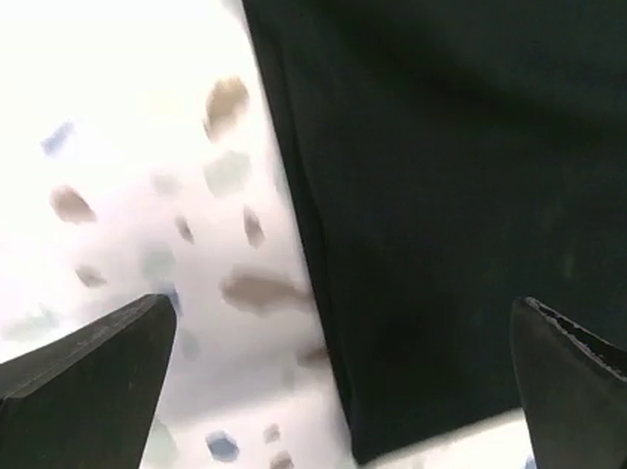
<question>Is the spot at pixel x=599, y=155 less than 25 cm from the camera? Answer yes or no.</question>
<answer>Yes.</answer>
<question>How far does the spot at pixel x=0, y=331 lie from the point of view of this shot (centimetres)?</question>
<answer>17.3 cm.</answer>
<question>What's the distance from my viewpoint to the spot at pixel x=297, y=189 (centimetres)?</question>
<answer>Its depth is about 17.9 cm.</answer>
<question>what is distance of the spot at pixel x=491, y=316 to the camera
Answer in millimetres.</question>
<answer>184 mm, roughly.</answer>
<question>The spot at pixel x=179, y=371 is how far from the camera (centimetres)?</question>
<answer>The camera is 18.3 cm from the spot at pixel x=179, y=371.</answer>
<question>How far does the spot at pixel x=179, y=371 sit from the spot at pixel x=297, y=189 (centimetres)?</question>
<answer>roughly 6.7 cm</answer>
